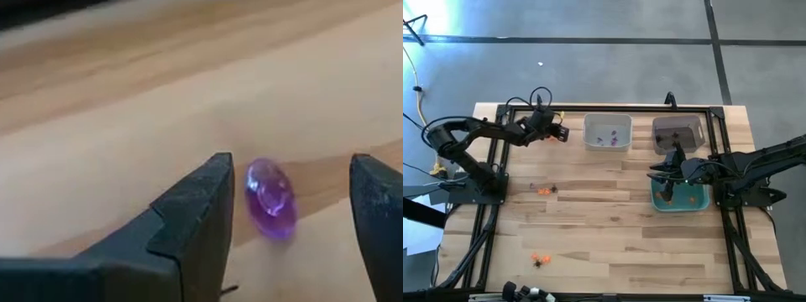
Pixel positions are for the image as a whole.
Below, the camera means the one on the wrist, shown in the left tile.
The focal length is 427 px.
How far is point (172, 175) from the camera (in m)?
0.133
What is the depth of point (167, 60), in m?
0.148
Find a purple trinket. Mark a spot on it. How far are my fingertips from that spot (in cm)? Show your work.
Where the fingertips would meet: at (296, 176), depth ≈ 11.0 cm
Purple trinket: at (271, 198), depth ≈ 12.9 cm
Forward = object depth − fingertip depth = 12.9 − 11.0 = 1.9 cm
Right of the fingertips ≈ -0.6 cm
Down from the fingertips ≈ 1.0 cm
Total distance = √(forward² + right² + down²) = √(1.9² + (-0.6)² + 1.0²) = 2.2 cm
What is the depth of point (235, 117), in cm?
14.2
